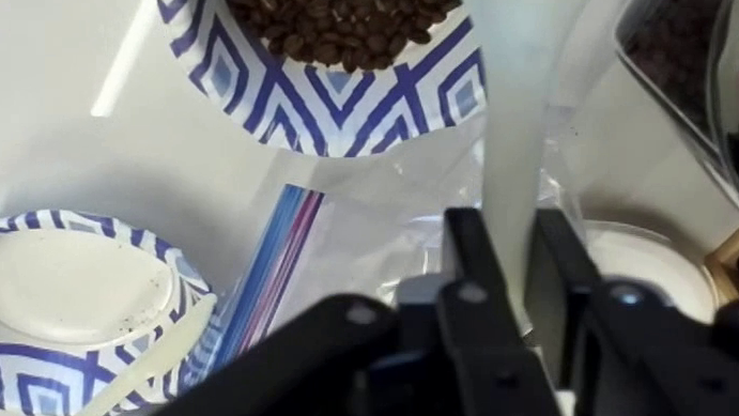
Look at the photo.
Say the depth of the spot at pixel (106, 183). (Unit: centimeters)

37.1

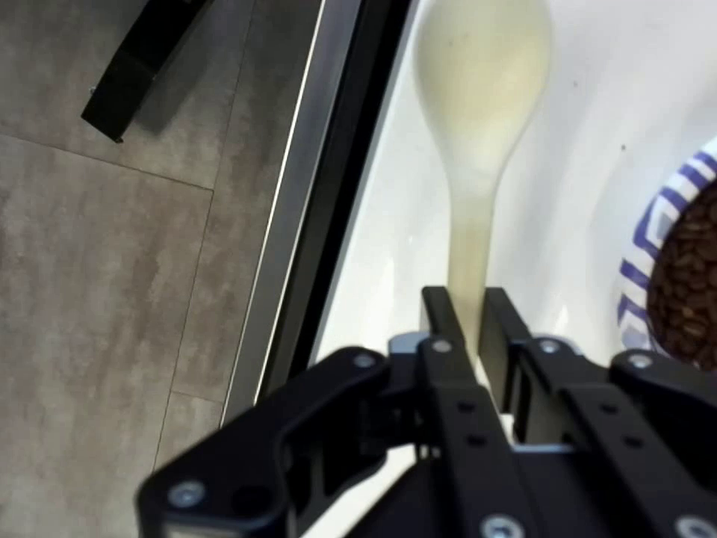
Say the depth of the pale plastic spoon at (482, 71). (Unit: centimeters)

12.6

